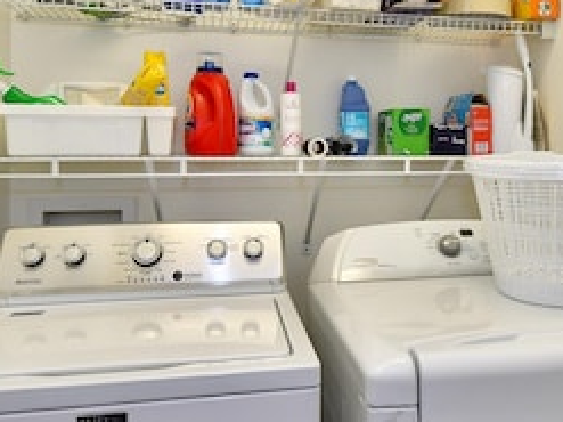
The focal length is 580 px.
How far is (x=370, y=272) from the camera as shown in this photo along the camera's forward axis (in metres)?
1.55

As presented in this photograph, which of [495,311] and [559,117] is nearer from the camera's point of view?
[495,311]

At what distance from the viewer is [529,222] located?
1251mm

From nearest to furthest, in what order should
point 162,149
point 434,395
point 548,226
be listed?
point 434,395
point 548,226
point 162,149

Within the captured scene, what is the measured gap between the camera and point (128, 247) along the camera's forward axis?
1.55 meters

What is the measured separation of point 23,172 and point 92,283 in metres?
0.44

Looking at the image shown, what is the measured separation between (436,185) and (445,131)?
24 centimetres

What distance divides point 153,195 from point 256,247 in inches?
18.8

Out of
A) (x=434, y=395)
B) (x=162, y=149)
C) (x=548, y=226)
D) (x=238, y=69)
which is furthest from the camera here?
(x=238, y=69)

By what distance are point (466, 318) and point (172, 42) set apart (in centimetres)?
126

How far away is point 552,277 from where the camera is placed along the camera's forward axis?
124 cm

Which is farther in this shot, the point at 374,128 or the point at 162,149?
the point at 374,128

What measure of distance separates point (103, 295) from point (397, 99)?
1.12 meters

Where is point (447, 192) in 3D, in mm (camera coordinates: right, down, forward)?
(611, -70, 2028)

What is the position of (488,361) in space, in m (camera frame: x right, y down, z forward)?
(0.37, 0.26, 1.00)

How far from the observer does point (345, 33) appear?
1920 millimetres

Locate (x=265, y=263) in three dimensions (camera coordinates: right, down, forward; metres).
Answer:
(-0.03, 0.13, 1.57)

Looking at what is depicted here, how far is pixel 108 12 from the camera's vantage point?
172 cm

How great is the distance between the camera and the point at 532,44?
1864mm

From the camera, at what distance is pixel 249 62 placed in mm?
1914

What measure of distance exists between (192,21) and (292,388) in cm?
122

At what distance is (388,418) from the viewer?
0.99 m

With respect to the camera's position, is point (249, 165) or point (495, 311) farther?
point (249, 165)
